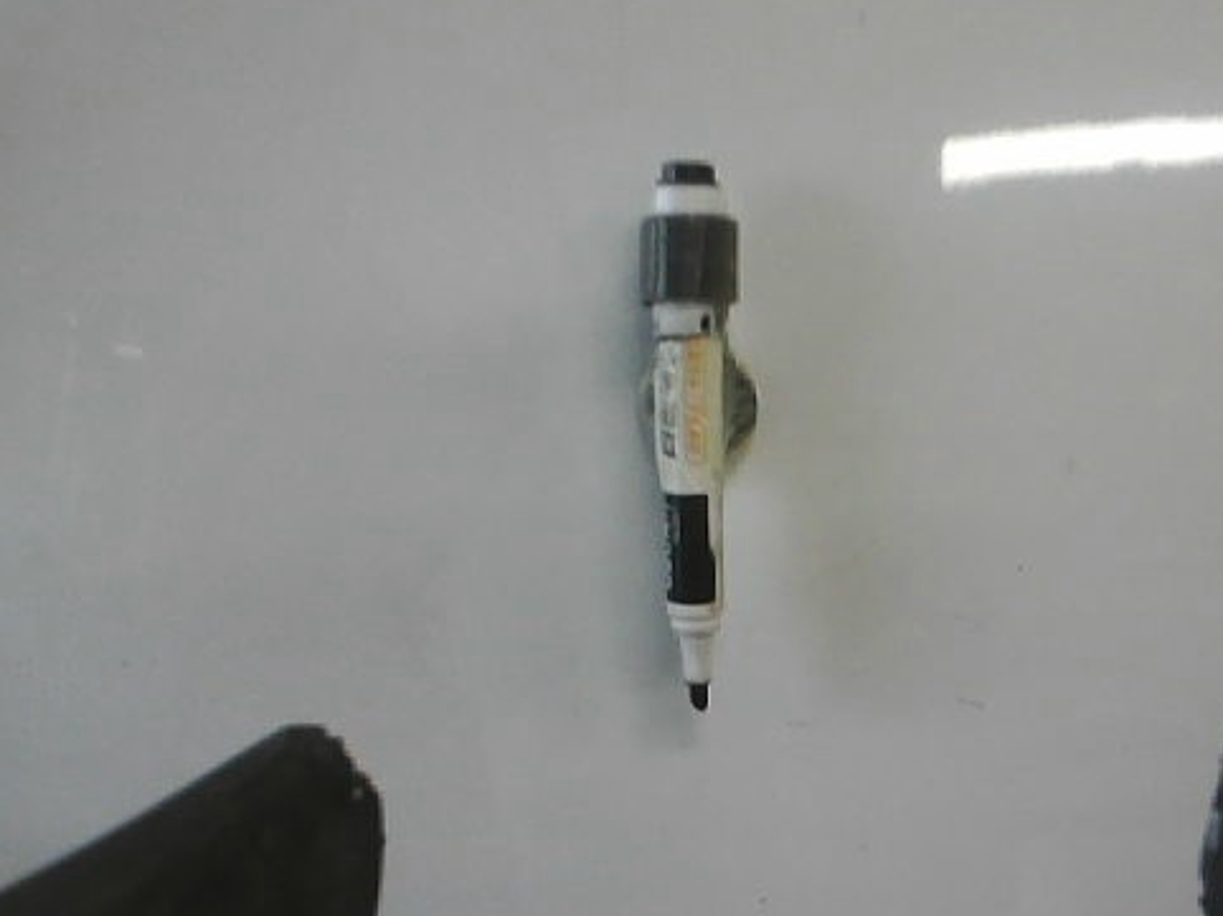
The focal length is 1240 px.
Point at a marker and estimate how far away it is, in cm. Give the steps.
Position in the image: (704, 399)
Edges: (680, 160), (722, 622)
Size in pixels = √((722 − 680)² + (622 − 160)²) = 464 px
True size ≈ 10.6 cm
Depth = focal length × true size / size in pixels = 1240 × 10.6 / 464 = 28.3 cm
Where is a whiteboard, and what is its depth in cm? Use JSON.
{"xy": [1127, 450], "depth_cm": 32.7}
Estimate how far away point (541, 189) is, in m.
0.319
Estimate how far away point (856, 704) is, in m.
0.346
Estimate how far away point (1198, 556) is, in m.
0.331
